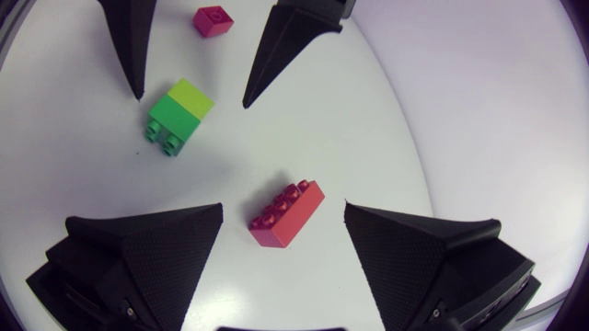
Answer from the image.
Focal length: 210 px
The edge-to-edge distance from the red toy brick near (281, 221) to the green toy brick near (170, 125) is 0.072 m.
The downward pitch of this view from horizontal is 45°.
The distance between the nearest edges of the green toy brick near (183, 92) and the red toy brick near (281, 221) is 0.078 m.
